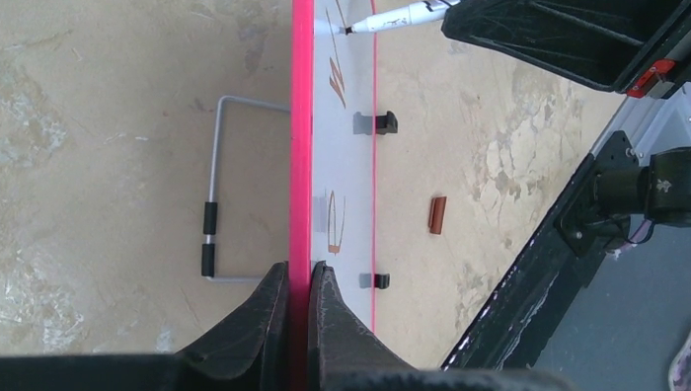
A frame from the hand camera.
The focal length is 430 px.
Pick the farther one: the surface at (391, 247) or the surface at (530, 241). the surface at (530, 241)
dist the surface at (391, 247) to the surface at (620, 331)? 43.5 cm
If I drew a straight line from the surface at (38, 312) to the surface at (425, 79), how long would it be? 40.8 cm
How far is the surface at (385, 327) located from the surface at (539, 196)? 27.8 cm
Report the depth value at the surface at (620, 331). 63.5 cm
